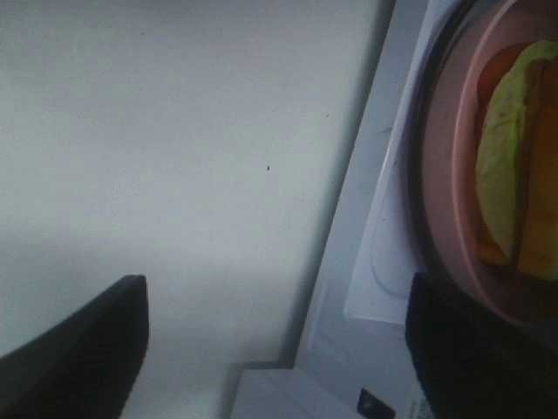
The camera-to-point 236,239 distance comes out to 254 mm.
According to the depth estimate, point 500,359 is 78 mm from the camera.
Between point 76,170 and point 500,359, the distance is 189 mm.
